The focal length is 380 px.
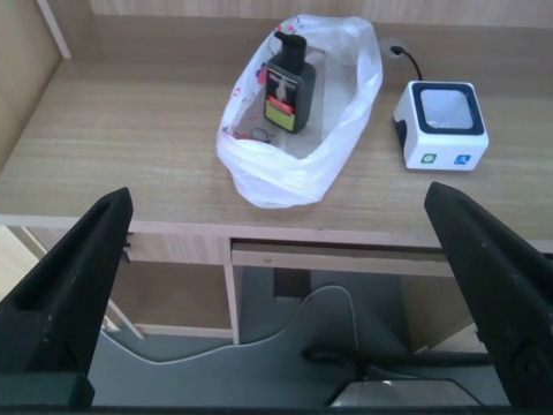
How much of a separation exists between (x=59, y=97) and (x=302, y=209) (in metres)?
0.43

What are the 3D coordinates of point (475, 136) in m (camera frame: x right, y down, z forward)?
(0.254, -0.091, 0.520)

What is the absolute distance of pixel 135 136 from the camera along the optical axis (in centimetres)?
54.9

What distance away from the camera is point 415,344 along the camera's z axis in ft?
3.55

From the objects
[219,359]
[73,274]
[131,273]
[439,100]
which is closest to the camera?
[73,274]

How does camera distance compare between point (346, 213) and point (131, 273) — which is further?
point (131, 273)

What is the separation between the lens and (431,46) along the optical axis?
2.400 feet

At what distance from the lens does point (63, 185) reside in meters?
0.49

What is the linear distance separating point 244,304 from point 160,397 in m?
0.34

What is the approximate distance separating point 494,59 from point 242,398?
94.9cm

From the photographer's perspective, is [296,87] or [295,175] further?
[296,87]

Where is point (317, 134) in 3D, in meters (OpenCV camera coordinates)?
(0.059, -0.107, 0.576)

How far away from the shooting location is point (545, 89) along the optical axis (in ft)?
2.23

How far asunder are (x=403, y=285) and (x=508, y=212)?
0.73 metres

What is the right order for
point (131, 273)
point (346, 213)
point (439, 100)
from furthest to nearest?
point (131, 273), point (439, 100), point (346, 213)

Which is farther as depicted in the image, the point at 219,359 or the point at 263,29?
the point at 219,359

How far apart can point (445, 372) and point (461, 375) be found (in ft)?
0.15

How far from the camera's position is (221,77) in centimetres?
64.1

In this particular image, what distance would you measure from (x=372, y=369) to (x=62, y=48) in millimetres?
1057

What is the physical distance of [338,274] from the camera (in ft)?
4.05

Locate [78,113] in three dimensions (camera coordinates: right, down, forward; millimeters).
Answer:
(-305, -145, 567)

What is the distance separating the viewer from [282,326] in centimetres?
111.5

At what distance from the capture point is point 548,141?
608mm
